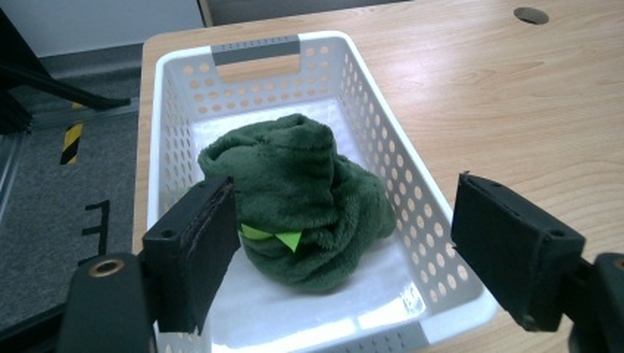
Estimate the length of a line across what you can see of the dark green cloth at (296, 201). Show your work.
Actual size ≈ 12.4 cm
Edge pixels: (230, 133), (357, 264)
Size in the image = sqrt((357 - 230)^2 + (264 - 133)^2) = 182 px
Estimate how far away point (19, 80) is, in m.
1.02
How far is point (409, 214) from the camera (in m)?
0.23
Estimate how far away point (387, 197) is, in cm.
25.9
